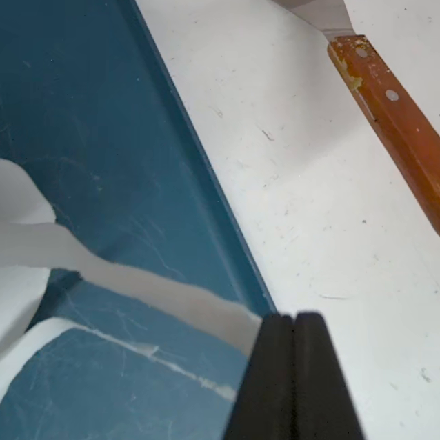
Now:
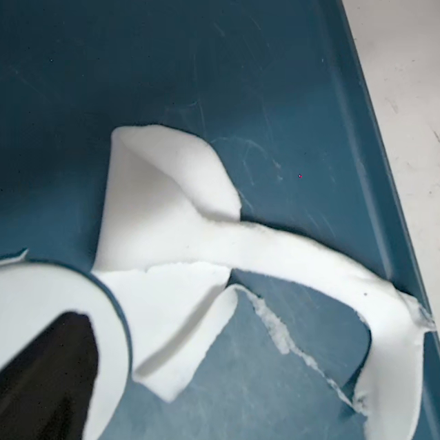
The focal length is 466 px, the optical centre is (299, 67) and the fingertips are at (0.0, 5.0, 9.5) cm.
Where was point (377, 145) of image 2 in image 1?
[194, 145]
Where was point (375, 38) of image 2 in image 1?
[192, 55]
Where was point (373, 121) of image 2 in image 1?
[189, 126]
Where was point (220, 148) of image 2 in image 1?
[31, 168]
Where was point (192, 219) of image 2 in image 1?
out of view
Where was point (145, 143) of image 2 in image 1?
out of view
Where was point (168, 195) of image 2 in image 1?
out of view
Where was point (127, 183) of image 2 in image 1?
out of view
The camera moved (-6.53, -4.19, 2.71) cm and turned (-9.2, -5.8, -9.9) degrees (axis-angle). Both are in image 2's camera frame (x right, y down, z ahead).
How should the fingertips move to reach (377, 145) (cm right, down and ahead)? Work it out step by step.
Same point in image 1: (194, 145)
Lens distortion: small
Corrected for the turn = (194, 145) rotated by (9.2, 5.8, 9.9) degrees = (238, 54)
Disparity in x = 238 - 377 = -139 px
Pixels from centre = 238 - 299 = -61 px
Depth = (focal length * move right - pixels from centre * move ahead) / disparity = (466 * (-6.53) - (-61) * 2.71) / (-139) = (-3042.98 - (-165.31)) / (-139) = -2877.67 / (-139) = 20.7 cm
Right of the camera ≈ 3.5 cm
Down from the camera ≈ 3.2 cm
Offset = (right, down, depth) - fingertips = (3.5, 3.2, 20.7) - (0.0, 5.0, 9.5) = (3.5, -1.8, 11.2) cm
Between the fingers? no
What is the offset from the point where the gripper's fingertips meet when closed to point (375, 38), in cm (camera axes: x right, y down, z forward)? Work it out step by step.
Same point in image 1: (192, 55)
Lens distortion: small
Corrected for the turn = (192, 55) rotated by (9.2, 5.8, 9.9) degrees = (249, -34)
Disparity in x = 249 - 375 = -126 px
Pixels from centre = 249 - 299 = -50 px
Depth = (focal length * move right - pixels from centre * move ahead) / disparity = (466 * (-6.53) - (-50) * 2.71) / (-126) = (-3042.98 - (-135.5)) / (-126) = -2907.48 / (-126) = 23.1 cm
Right of the camera = (x - centre x) * depth / focal length = (375 - 299) * 23.1 / 466 = 3.8 cm
Down from the camera = (y - centre y) * depth / focal length = (38 - 67) * 23.1 / 466 = -1.4 cm
Offset = (right, down, depth) - fingertips = (3.8, -1.4, 23.1) - (0.0, 5.0, 9.5) = (3.8, -6.4, 13.6) cm
Between the fingers? no
